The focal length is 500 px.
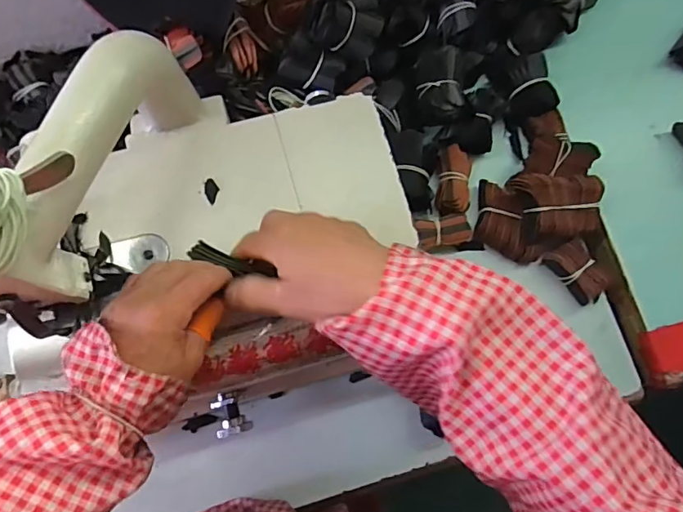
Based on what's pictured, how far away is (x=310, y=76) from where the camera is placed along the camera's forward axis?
55.8cm

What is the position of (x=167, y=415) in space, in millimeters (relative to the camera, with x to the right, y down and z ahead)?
(-116, 107, 326)

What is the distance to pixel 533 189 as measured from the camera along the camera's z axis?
0.51 meters

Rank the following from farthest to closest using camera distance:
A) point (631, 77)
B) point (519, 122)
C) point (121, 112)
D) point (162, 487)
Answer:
point (631, 77), point (519, 122), point (162, 487), point (121, 112)

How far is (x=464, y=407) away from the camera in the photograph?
295mm

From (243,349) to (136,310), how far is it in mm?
103

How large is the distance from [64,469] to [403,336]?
211 mm

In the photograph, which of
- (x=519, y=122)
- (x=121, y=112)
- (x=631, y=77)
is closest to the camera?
(x=121, y=112)

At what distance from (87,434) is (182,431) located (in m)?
0.26

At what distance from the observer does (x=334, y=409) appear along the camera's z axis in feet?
1.76

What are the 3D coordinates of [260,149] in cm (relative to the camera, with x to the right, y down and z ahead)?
(-7.1, -9.2, 43.3)

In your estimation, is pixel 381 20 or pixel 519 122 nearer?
pixel 381 20

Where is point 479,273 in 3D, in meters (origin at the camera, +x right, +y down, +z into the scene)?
(0.082, 0.010, 0.296)

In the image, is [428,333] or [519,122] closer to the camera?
[428,333]

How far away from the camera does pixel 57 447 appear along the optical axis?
26.2cm

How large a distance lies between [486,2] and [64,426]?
1.844ft

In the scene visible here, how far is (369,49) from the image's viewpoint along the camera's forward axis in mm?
547

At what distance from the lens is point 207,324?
0.36 m

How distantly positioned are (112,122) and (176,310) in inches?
5.18

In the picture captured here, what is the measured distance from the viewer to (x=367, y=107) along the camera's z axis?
0.45 meters

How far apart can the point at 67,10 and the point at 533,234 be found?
53.6cm

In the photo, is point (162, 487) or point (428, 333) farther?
point (162, 487)

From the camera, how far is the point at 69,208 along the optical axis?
0.31 metres
